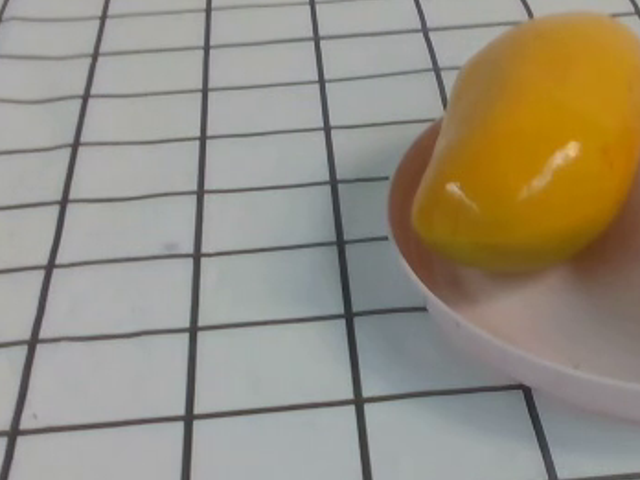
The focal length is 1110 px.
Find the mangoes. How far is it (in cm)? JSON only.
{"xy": [536, 140], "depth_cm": 31.7}
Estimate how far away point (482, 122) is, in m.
0.33
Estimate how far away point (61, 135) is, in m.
0.44
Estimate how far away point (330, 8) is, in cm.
51.2
